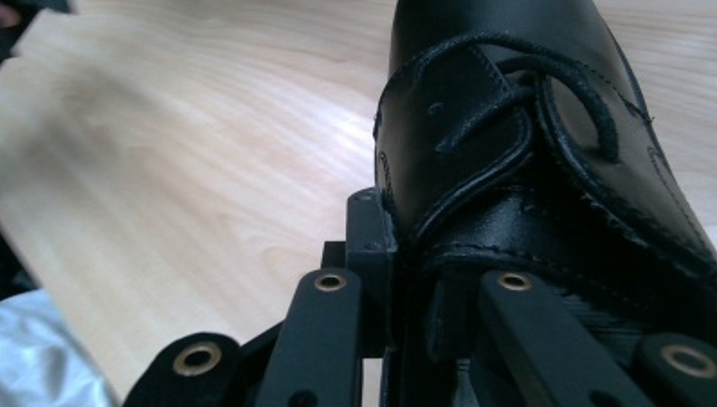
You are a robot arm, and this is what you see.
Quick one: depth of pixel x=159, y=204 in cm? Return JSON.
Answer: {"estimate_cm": 28.5}
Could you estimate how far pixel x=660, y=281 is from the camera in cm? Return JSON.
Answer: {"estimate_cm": 7.4}
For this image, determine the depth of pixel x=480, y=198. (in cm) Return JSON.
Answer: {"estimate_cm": 8.1}
